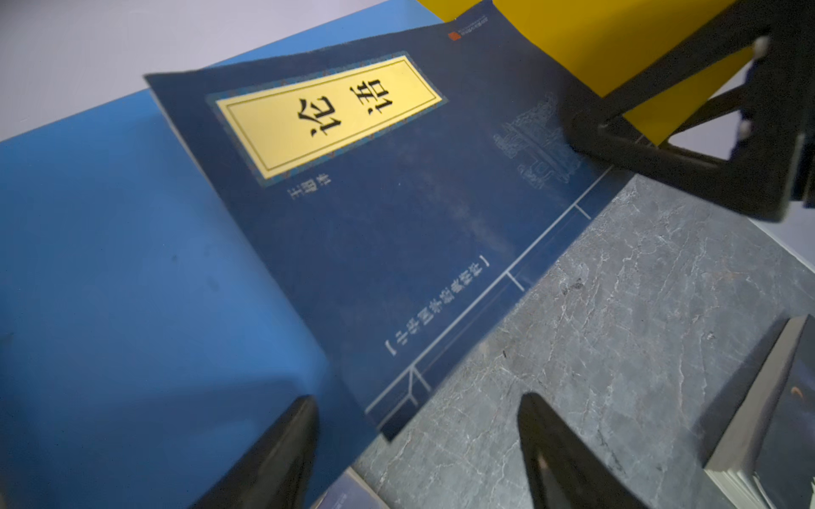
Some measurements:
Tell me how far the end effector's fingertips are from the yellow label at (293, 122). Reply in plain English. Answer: About 105 mm from the yellow label.
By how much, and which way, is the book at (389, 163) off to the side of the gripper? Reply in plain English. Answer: Best guess: 8 mm to the left.
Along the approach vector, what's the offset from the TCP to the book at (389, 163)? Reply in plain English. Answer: 55 mm in the pointing direction.
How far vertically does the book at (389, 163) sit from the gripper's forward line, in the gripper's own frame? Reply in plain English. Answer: I'd say 66 mm up.
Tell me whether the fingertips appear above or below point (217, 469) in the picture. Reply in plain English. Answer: The fingertips appear above point (217, 469) in the picture.
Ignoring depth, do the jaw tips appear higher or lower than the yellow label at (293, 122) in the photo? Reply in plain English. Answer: The jaw tips are lower in the photo.
